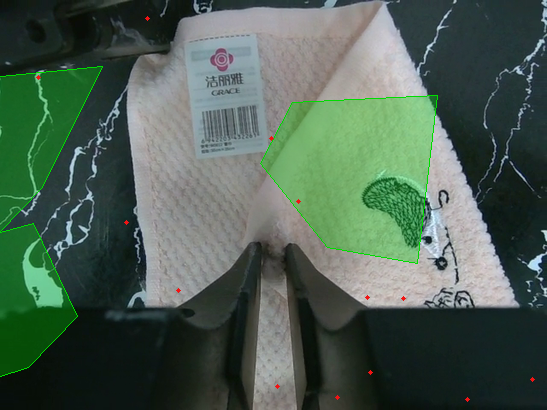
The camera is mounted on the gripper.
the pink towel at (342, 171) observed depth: 150 mm
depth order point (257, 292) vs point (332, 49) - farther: Point (332, 49)
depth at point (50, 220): 157 mm
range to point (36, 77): 155 mm
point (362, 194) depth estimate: 149 mm
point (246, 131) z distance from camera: 152 mm
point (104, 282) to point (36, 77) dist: 101 mm
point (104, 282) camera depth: 157 mm
